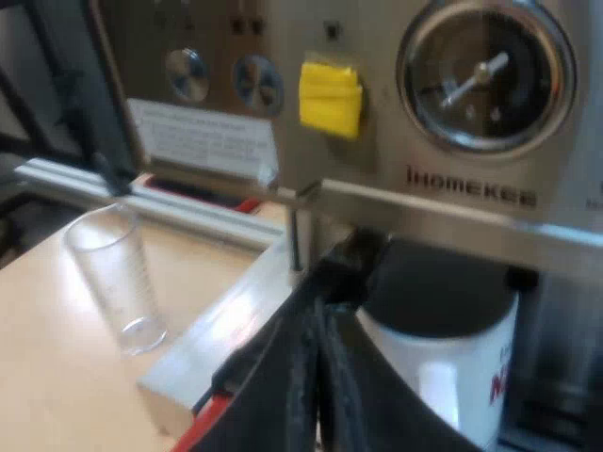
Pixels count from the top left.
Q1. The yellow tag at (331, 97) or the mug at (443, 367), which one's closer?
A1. yellow tag

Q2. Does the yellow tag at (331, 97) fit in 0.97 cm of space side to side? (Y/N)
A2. N.

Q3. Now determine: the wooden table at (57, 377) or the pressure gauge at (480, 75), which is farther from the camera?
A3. wooden table

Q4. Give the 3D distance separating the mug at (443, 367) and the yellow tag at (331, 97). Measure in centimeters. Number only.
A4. 14.0

